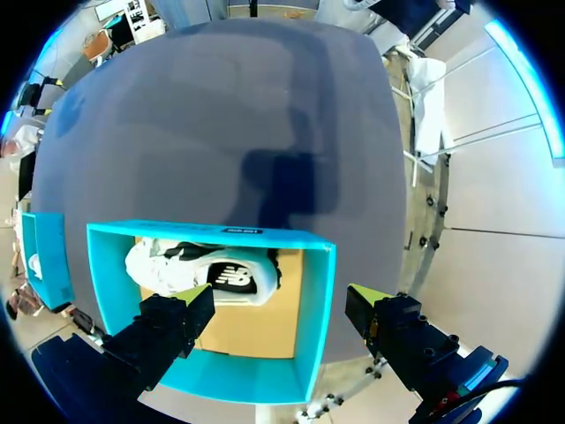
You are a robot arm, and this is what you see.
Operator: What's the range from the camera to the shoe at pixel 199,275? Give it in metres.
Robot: around 0.220 metres
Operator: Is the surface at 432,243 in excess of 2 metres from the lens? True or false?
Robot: false
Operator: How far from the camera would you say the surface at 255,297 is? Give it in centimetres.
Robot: around 23.2 centimetres
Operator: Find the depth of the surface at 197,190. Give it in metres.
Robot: around 0.323 metres
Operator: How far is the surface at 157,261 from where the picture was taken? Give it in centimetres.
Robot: around 24.1 centimetres
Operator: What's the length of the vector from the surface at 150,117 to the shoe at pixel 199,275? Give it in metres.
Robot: around 0.378 metres
